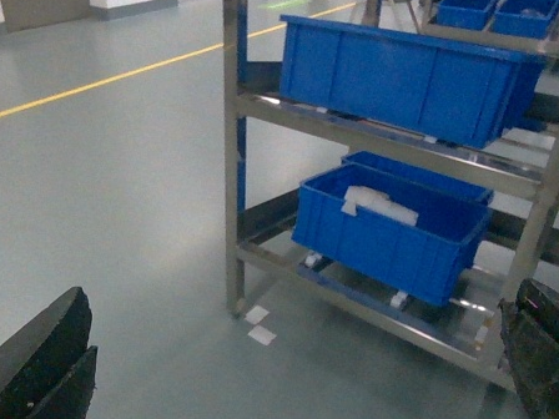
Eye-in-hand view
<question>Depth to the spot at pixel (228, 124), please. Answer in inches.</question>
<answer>44.1</answer>
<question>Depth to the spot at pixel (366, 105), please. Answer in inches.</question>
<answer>38.6</answer>
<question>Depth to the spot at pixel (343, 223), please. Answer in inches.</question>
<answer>48.2</answer>
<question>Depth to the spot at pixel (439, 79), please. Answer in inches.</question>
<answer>35.1</answer>
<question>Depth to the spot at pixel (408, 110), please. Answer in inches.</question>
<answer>36.9</answer>
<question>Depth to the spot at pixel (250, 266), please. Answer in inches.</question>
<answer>65.2</answer>
